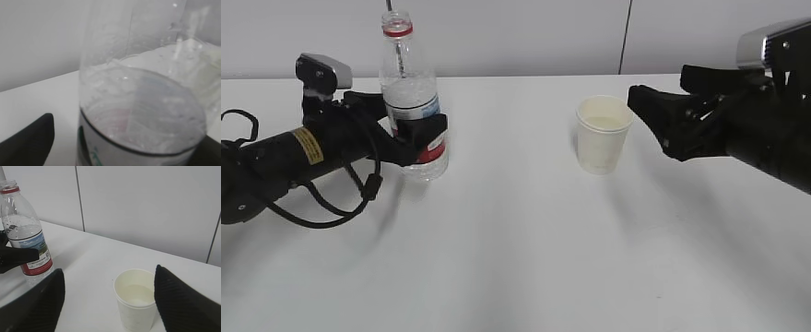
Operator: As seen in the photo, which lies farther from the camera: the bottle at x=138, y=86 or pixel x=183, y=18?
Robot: pixel x=183, y=18
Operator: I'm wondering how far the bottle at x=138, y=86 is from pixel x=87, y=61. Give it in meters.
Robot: 0.149 m
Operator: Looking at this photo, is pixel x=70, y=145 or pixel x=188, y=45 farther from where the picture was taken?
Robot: pixel x=188, y=45
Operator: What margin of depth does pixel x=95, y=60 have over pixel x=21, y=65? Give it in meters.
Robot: 0.121 m
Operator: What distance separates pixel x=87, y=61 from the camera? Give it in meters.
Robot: 0.421 m
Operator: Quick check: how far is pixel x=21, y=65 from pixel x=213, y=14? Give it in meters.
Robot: 0.684 m
